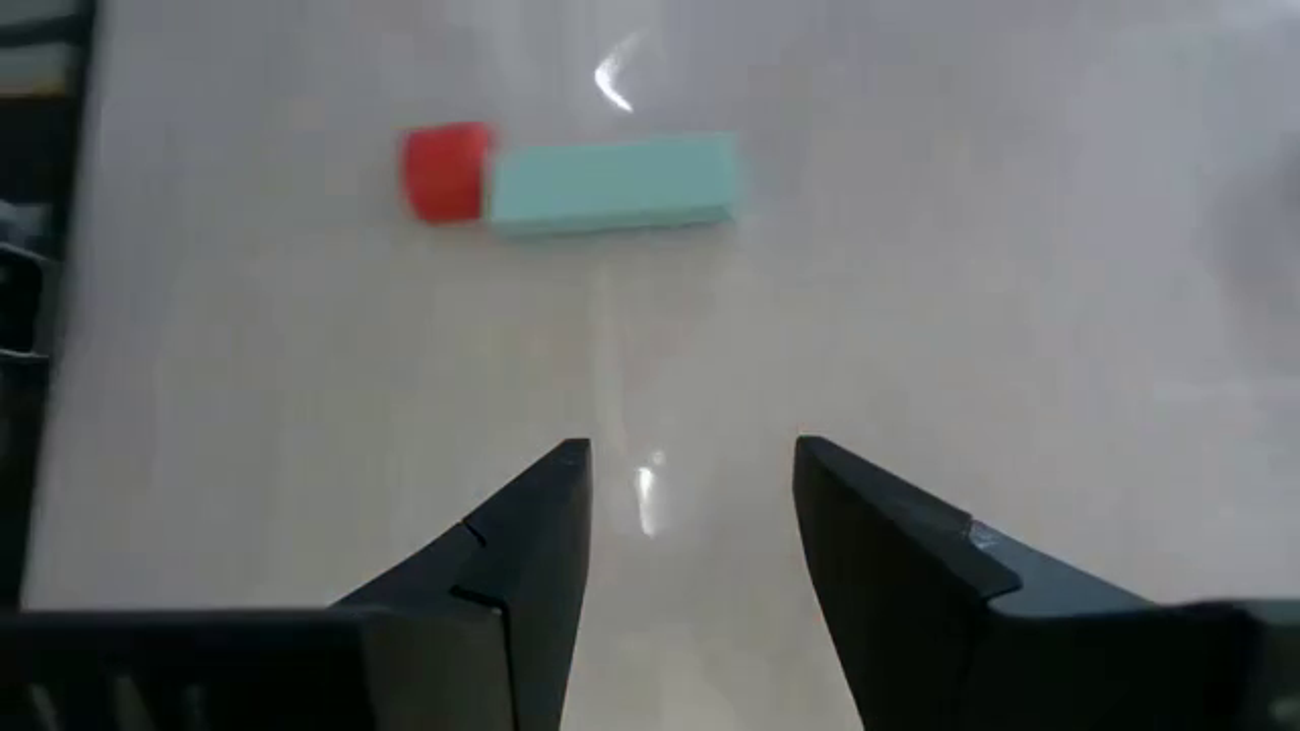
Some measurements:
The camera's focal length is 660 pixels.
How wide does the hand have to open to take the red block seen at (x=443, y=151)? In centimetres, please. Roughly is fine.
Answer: Roughly 3 centimetres.
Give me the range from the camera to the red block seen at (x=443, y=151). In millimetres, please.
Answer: It's about 243 millimetres away.
